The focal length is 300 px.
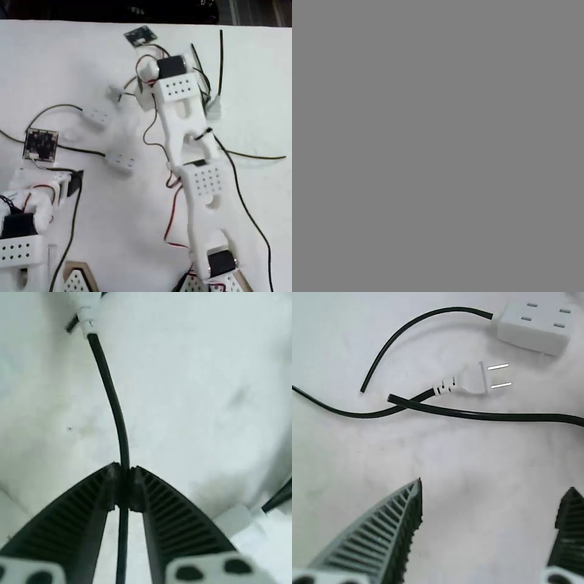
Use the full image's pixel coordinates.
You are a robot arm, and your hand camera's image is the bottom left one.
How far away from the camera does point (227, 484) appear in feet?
0.66

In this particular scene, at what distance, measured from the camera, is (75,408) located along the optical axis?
0.18 meters

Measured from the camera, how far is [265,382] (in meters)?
0.19

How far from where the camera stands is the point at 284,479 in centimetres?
20.2

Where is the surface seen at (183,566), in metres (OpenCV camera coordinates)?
(0.010, 0.033, 0.078)

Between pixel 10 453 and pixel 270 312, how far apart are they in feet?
0.60

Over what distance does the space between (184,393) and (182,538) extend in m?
0.11

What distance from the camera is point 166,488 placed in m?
0.12

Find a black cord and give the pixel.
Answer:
[114, 404]

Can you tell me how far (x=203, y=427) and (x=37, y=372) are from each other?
0.357 feet

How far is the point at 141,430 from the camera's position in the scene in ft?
0.62

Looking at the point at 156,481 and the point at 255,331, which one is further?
the point at 255,331

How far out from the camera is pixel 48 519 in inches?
3.78

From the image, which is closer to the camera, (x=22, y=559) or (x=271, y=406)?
(x=22, y=559)

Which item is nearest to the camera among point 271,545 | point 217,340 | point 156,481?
point 156,481

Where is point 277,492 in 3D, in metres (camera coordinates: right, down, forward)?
(0.087, 0.036, 0.204)

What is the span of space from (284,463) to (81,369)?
0.469 ft

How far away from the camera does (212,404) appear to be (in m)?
0.19
